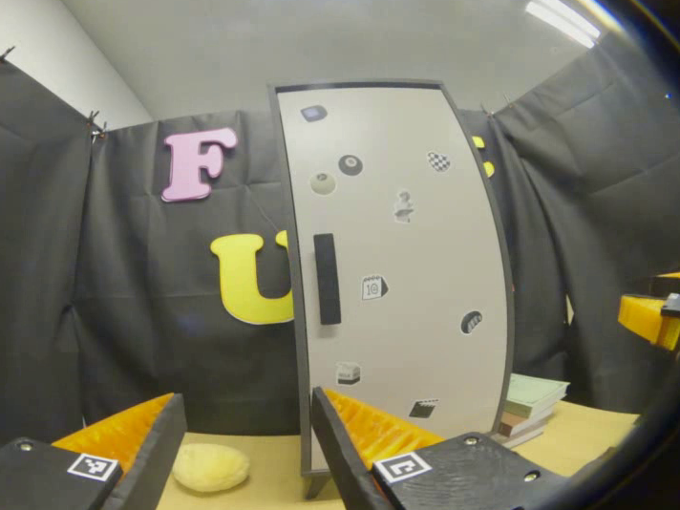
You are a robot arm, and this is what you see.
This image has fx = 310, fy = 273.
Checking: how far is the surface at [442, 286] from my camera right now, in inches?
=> 18.8 in
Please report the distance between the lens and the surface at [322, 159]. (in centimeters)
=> 50.7 cm
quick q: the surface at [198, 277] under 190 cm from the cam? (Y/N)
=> Y
